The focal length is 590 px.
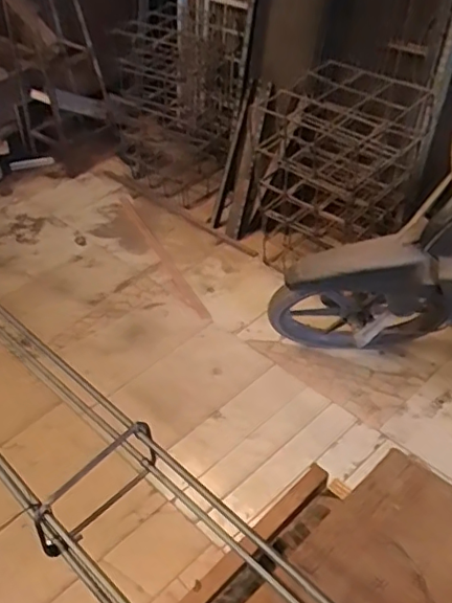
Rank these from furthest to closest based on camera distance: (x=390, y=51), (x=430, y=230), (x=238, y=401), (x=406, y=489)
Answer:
(x=390, y=51) → (x=238, y=401) → (x=430, y=230) → (x=406, y=489)

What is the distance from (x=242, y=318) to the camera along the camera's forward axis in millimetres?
2201

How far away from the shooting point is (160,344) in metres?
2.121

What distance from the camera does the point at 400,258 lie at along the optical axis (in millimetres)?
1490

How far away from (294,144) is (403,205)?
48.2cm

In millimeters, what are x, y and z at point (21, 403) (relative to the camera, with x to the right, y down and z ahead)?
(-690, 344, 1942)

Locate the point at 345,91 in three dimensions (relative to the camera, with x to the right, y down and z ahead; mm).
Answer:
(433, -757, 2271)

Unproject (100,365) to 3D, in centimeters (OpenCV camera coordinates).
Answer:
(-43.7, 22.6, 203.7)

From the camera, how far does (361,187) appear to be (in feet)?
6.562

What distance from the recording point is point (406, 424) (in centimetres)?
181.4

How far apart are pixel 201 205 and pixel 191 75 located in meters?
0.582

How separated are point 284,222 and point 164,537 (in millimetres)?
1292

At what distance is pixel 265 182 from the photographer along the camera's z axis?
7.736 ft

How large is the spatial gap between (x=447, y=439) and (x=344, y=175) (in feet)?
3.010

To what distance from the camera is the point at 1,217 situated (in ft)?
9.061

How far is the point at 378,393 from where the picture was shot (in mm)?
1979

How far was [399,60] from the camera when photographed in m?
2.242

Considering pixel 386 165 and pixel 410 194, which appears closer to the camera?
pixel 386 165

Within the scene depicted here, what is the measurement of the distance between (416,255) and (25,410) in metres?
1.305

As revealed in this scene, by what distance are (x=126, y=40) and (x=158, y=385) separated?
5.223 ft

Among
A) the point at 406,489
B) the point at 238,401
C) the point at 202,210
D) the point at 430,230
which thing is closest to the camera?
the point at 406,489

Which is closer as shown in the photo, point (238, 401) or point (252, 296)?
point (238, 401)

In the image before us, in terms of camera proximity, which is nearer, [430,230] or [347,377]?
[430,230]
